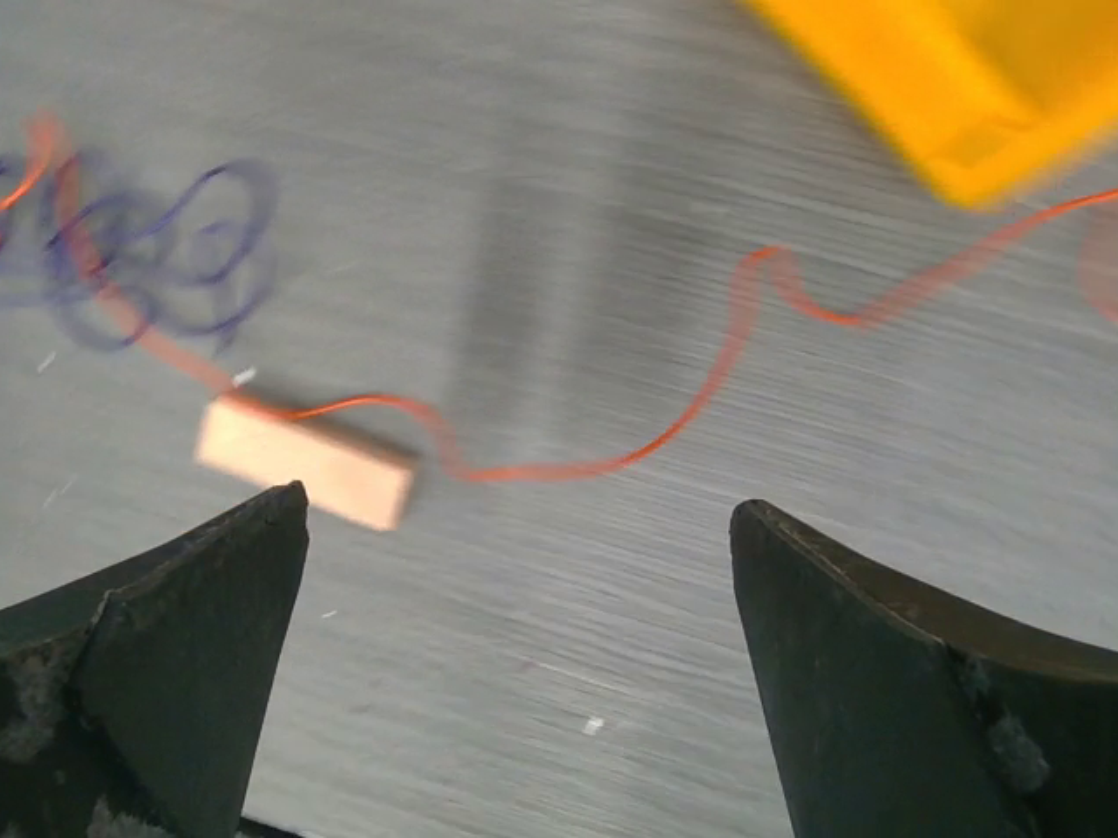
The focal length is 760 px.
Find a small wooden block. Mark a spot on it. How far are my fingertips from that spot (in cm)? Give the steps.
Where the fingertips would meet: pixel (514, 507), depth ~ 14.9 cm
Small wooden block: pixel (271, 449), depth ~ 26.8 cm
Ahead = object depth - fingertip depth = 26.8 - 14.9 = 11.9 cm
Right of the fingertips ~ -8.9 cm
Down from the fingertips ~ -0.7 cm
Total distance = sqrt(ahead**2 + right**2 + down**2) = sqrt(11.9**2 + (-8.9)**2 + (-0.7)**2) = 14.9 cm
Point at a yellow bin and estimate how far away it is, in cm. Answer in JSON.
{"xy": [996, 82], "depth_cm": 18.5}
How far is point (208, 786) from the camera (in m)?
0.106
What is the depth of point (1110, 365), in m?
0.237
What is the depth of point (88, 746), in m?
0.076
